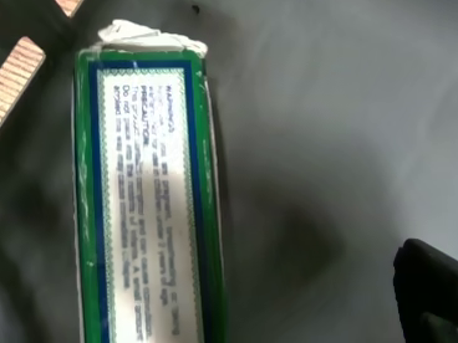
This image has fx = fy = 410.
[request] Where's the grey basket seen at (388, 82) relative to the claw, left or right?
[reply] Right.
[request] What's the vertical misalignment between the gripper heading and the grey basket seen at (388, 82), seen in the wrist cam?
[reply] Up: 3.3 cm.
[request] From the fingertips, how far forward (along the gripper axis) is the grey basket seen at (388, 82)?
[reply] 3.4 cm.
